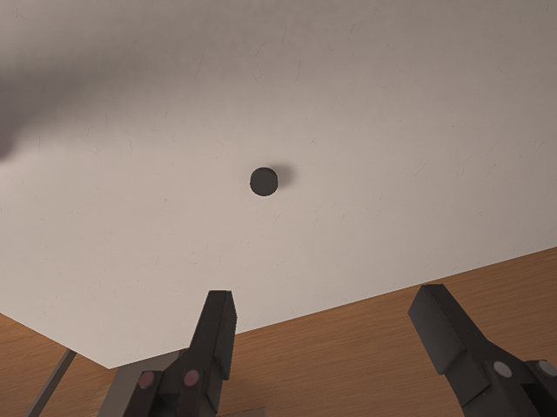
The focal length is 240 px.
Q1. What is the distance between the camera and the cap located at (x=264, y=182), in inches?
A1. Roughly 11 in

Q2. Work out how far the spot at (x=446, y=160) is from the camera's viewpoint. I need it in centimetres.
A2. Roughly 28 cm

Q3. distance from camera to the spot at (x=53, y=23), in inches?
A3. Roughly 7 in

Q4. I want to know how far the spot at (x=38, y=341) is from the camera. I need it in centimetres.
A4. Roughly 153 cm

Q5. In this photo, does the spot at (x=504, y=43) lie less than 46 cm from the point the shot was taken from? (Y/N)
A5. Y

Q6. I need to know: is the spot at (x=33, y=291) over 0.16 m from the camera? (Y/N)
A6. Y

